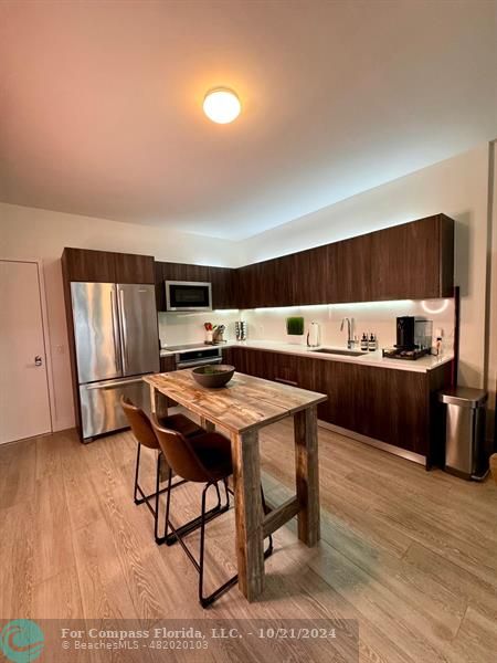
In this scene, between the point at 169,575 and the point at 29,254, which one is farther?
the point at 29,254

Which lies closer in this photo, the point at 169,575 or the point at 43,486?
the point at 169,575

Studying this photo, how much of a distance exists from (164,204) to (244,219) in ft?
4.05

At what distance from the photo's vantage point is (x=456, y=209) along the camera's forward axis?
8.52ft

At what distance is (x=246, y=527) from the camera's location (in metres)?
1.35

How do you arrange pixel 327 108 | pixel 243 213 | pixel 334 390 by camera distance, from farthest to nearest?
pixel 243 213 > pixel 334 390 > pixel 327 108

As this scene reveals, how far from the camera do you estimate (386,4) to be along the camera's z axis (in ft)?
4.10

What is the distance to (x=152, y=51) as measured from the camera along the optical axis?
1.43 m

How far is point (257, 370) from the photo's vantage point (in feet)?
13.7

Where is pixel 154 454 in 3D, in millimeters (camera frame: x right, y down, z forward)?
(-1006, 1312, 2885)

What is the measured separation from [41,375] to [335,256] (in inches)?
156

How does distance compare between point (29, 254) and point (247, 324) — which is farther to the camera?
point (247, 324)

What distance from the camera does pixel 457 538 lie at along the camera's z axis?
5.54 feet

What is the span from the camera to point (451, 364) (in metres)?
2.63

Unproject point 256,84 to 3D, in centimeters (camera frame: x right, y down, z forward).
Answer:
(5, -151, 166)

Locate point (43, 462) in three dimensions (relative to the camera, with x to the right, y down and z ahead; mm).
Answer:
(-2123, 1356, 2805)

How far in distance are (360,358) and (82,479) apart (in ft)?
9.61

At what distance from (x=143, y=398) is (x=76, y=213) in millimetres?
2599

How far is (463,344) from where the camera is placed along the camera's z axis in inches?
103

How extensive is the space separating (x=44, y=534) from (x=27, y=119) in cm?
286

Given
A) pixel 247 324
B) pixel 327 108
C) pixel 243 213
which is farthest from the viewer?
pixel 247 324

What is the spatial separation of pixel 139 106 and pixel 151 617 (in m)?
2.94

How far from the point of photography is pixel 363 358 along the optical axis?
283 centimetres
